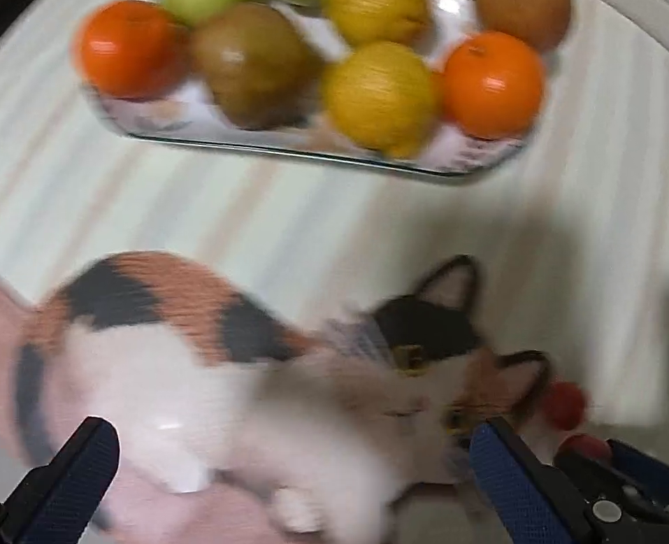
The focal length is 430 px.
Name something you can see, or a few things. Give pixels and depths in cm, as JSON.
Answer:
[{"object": "cat mat", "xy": [186, 365], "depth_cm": 20.2}, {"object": "patterned plate", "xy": [291, 152], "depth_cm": 20.2}]

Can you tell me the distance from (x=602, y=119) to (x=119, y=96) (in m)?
0.320

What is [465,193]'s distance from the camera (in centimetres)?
23.1

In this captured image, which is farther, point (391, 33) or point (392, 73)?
point (391, 33)

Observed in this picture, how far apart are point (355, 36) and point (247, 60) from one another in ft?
0.227

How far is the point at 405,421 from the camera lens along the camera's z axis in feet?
0.657

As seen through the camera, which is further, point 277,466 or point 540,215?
point 540,215

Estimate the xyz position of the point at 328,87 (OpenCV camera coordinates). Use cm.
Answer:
(-0.1, -8.7, 18.9)

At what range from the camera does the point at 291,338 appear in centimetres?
20.8

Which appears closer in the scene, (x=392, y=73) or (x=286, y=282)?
(x=392, y=73)

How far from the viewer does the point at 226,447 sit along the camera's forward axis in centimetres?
19.3

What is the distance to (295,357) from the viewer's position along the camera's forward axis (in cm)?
20.6

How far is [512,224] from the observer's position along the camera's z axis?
8.99 inches

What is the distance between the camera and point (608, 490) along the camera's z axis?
136 mm

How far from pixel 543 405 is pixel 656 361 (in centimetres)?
9.6

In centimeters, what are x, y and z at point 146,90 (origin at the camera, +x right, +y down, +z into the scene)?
(-10.4, -10.5, 21.1)

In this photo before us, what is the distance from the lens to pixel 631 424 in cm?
20.3

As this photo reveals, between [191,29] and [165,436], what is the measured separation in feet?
0.765
